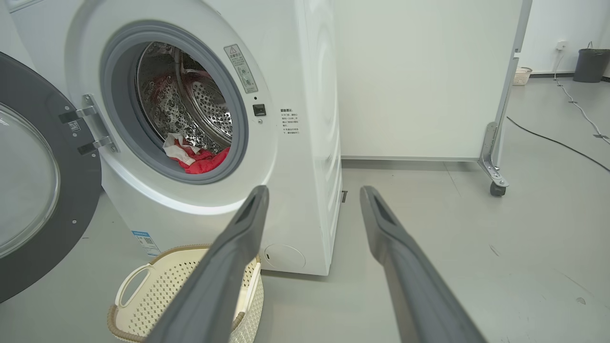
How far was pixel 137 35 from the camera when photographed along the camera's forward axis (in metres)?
0.41

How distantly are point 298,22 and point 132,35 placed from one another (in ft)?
1.03

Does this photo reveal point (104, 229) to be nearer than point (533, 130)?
Yes

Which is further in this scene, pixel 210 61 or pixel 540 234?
pixel 540 234

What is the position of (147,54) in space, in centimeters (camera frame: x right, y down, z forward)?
(-34.6, -29.3, 50.8)

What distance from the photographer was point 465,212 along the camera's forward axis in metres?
0.83

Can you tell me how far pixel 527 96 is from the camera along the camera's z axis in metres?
1.88

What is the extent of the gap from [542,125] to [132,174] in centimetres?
207.3

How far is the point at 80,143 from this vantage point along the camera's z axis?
1.604 feet

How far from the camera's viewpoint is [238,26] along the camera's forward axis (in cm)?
34.9

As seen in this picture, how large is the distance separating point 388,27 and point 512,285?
0.85 meters

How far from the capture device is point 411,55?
81.6cm

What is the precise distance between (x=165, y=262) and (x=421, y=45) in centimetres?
103.2

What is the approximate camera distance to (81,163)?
0.49m

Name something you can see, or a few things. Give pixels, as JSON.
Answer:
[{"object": "dark bin", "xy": [591, 64]}, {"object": "cable", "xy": [553, 140]}]

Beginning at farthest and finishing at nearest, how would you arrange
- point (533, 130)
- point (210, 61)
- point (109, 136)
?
point (533, 130), point (109, 136), point (210, 61)

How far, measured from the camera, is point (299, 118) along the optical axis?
40.9 centimetres

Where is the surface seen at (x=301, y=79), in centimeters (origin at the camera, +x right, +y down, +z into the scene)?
(-0.5, -17.3, 37.5)
